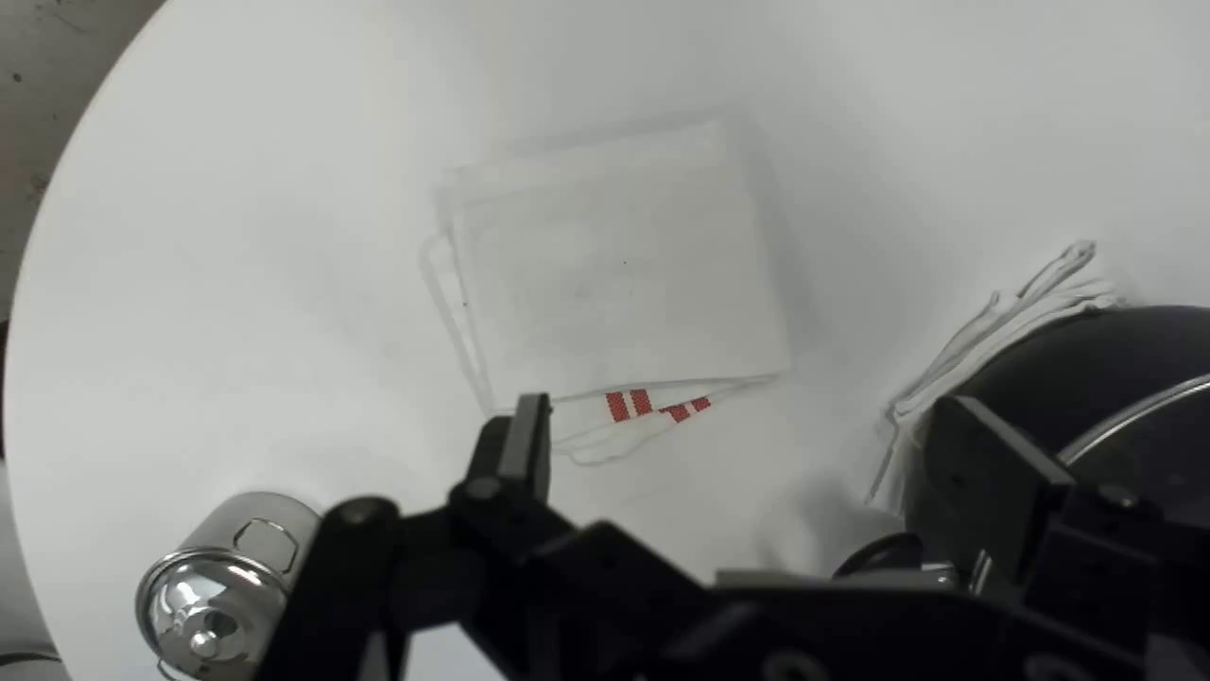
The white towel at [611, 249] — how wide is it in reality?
7 inches
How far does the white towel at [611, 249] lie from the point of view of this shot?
15 inches
